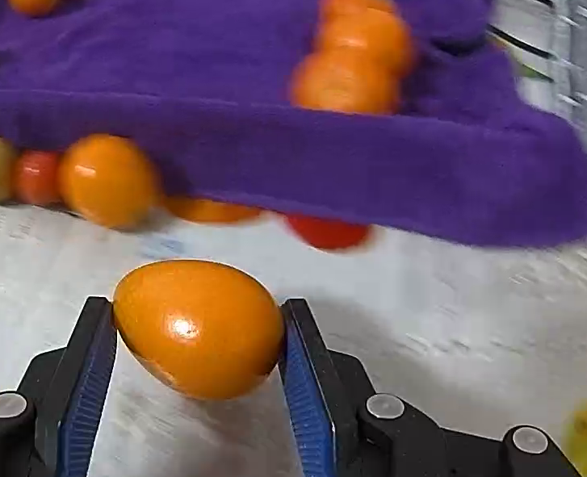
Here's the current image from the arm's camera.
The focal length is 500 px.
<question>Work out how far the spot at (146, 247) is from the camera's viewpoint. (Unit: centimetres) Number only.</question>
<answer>17.0</answer>
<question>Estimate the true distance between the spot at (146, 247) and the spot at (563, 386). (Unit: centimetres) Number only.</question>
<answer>15.1</answer>
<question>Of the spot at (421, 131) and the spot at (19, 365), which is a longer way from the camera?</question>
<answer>spot at (421, 131)</answer>
